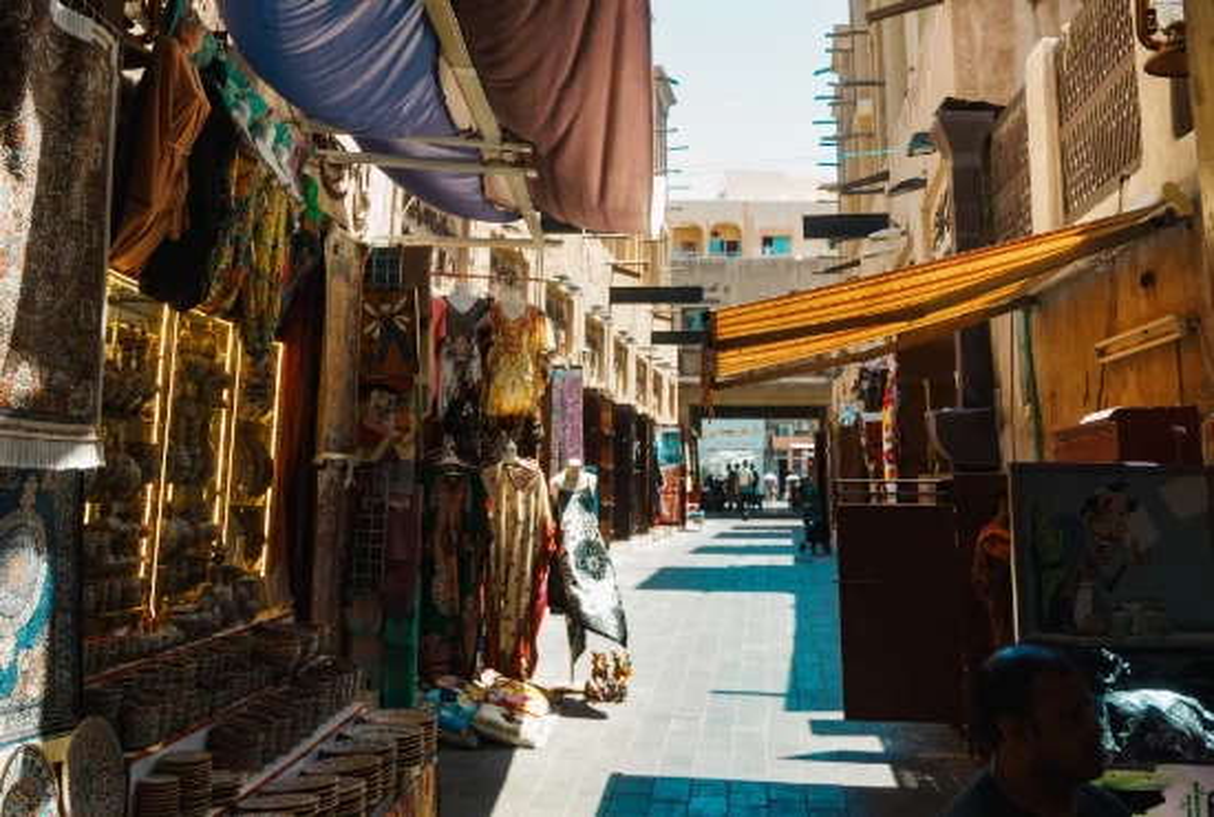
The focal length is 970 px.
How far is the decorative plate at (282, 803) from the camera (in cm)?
290.6
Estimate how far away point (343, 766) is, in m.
3.332
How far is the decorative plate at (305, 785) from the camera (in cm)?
307.6
